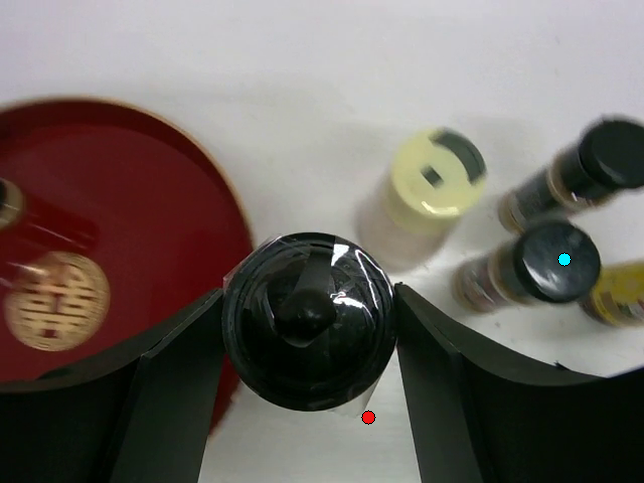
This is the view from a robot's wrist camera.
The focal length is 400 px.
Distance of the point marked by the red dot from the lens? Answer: From the look of it, the point marked by the red dot is 26.6 centimetres from the camera.
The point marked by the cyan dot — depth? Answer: Measured from the camera, the point marked by the cyan dot is 18.4 centimetres away.
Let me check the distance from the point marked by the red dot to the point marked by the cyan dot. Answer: The 3D distance between the point marked by the red dot and the point marked by the cyan dot comes to 16.0 centimetres.
